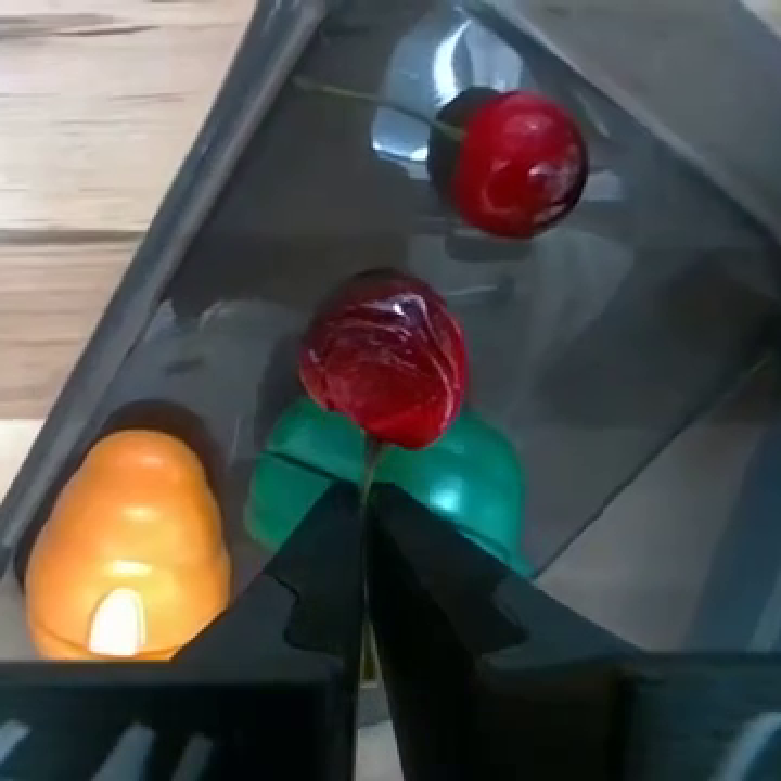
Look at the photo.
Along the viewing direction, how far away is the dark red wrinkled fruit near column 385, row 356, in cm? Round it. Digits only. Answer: 11
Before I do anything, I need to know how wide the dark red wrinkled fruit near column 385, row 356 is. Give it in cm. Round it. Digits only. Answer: 3
